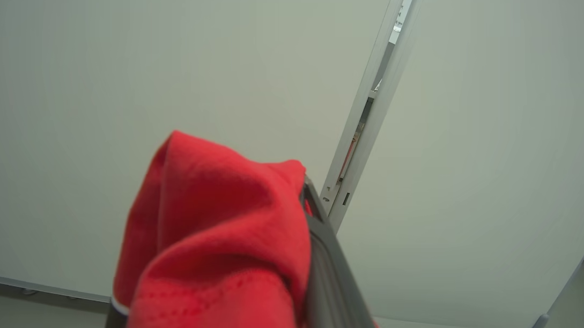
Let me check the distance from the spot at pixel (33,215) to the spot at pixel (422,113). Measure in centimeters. It comes to 95.1cm.
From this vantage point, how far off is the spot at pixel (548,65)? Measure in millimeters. Around 676mm.
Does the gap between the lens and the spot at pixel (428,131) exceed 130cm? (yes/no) No.
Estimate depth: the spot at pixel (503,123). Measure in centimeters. Depth: 70.2cm.
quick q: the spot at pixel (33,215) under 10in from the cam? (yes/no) No.
